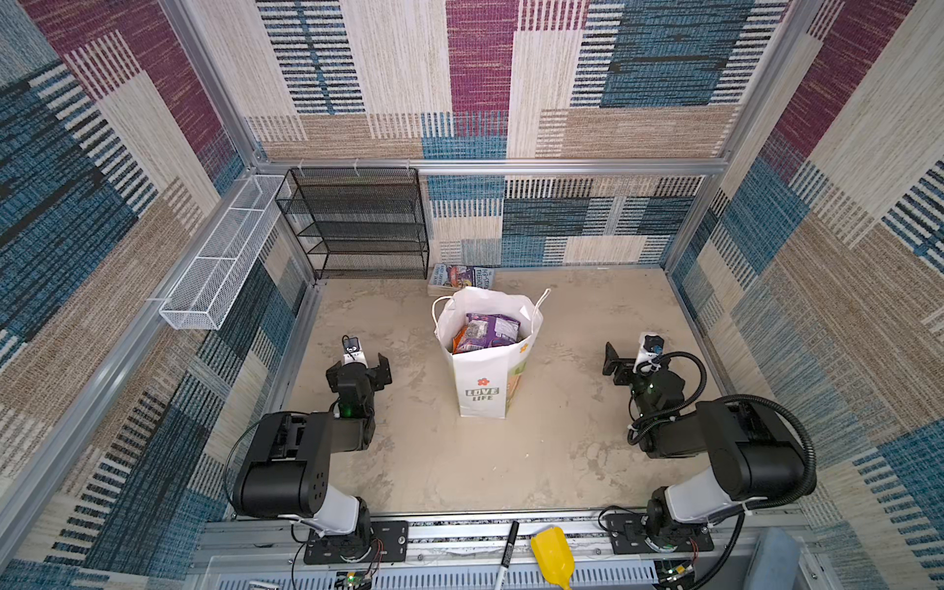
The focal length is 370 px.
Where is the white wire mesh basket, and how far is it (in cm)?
(199, 298), 70.9 cm
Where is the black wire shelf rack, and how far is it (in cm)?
(333, 210), 108.1 cm
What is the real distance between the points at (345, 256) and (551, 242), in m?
0.674
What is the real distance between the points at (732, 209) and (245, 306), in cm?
126.2
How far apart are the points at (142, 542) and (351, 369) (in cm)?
42.5
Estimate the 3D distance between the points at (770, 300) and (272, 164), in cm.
124.0
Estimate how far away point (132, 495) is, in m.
0.608
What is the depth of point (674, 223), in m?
1.165
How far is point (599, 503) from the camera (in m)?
0.795
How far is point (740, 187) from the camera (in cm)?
94.6
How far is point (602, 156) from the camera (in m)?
0.996
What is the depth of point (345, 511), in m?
0.616
